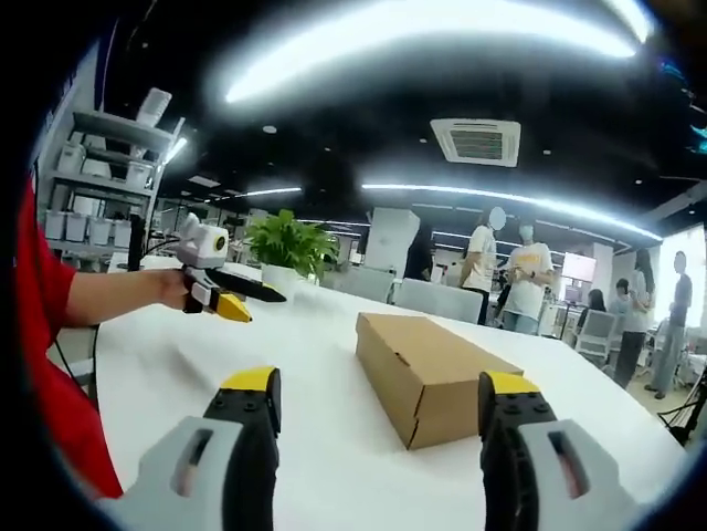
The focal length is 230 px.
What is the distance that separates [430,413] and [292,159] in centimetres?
405.8

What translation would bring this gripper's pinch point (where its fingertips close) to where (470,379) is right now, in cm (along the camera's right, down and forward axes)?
(9.2, 5.7, 7.5)

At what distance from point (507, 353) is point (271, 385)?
0.70m

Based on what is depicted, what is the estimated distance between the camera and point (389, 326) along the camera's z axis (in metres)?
0.38

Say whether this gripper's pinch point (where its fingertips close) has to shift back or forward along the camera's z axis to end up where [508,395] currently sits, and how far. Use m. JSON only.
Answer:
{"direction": "back", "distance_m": 0.055}

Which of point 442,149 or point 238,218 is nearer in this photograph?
point 442,149

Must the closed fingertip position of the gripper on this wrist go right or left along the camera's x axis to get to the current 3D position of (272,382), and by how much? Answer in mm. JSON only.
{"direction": "left", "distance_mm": 56}

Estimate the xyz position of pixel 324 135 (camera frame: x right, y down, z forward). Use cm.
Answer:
(-59.9, -180.2, 271.7)

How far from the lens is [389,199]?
15.875 ft

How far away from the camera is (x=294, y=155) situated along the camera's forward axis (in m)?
3.30

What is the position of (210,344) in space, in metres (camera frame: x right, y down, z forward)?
(-0.285, 0.135, 0.332)

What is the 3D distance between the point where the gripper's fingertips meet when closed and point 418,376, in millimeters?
97

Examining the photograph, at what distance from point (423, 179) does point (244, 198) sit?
400.7 cm

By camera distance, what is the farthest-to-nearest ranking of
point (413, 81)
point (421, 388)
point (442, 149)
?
point (442, 149), point (413, 81), point (421, 388)

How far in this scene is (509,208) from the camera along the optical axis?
3800mm

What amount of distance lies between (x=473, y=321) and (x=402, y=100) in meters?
2.12

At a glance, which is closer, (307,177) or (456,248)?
(307,177)

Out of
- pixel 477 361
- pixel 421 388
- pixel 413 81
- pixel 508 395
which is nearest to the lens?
pixel 508 395

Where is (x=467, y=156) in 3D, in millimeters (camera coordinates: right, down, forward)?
(1186, -1354, 2373)

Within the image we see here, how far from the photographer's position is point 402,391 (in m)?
0.23

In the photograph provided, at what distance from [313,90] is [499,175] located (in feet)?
8.79

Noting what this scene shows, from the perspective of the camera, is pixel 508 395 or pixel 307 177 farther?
pixel 307 177

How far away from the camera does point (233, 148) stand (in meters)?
3.03

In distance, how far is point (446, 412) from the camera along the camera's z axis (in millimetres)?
200

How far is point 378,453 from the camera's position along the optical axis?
0.19 meters

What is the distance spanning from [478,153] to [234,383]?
2895 mm

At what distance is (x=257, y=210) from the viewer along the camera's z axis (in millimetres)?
4795
